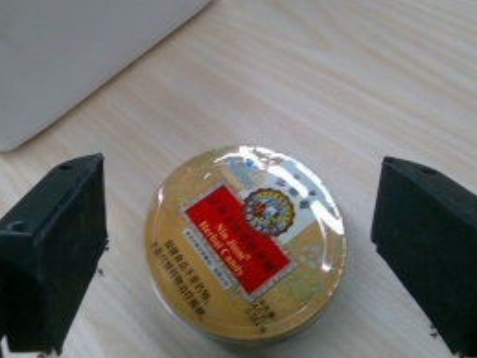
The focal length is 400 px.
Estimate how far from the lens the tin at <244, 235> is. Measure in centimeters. 13.6
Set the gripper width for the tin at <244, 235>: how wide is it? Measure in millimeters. 66
